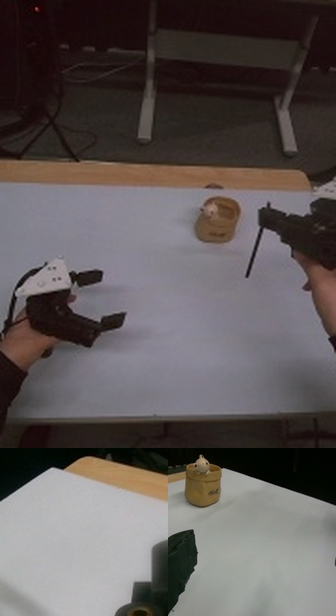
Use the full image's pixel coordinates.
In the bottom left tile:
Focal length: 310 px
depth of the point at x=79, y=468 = 0.734 metres
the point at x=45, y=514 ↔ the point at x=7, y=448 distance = 0.802 metres
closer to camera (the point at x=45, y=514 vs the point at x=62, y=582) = the point at x=62, y=582
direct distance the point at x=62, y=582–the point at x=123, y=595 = 0.096 metres
